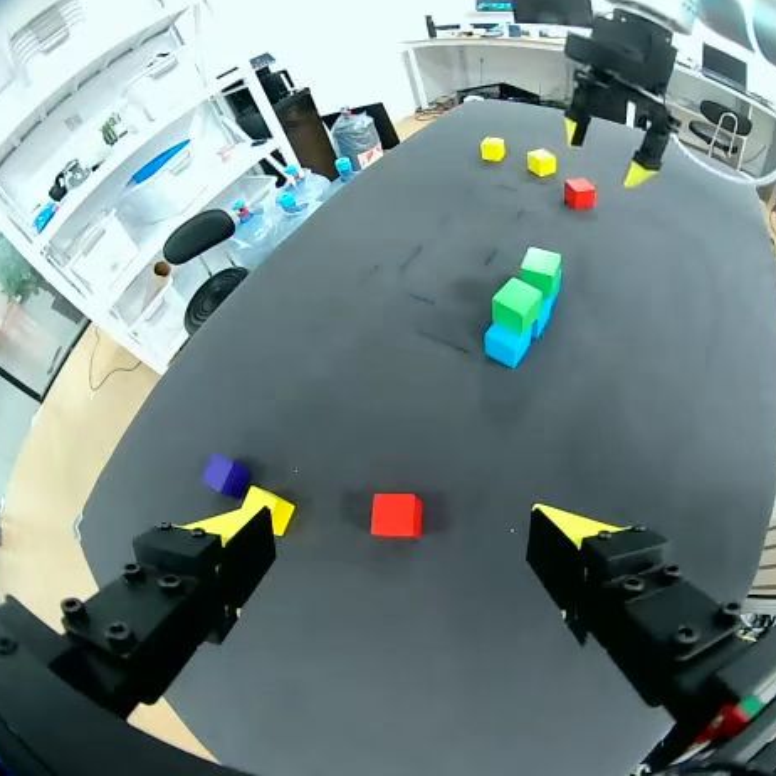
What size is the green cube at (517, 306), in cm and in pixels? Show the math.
True size ≈ 3.6 cm
Opposite edges: (495, 295), (536, 316)
Size in pixels = √((536 − 495)² + (316 − 295)²) = 46 px
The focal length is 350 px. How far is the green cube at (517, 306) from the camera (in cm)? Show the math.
Depth = focal length × true size ÷ size in pixels = 350 × 3.6 ÷ 46 = 27.4 cm
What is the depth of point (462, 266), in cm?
36.8
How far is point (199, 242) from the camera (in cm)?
101.1
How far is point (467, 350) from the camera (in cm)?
31.6
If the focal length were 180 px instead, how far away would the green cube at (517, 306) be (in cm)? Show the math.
Depth = focal length × true size ÷ size in pixels = 180 × 3.6 ÷ 46 = 14.1 cm
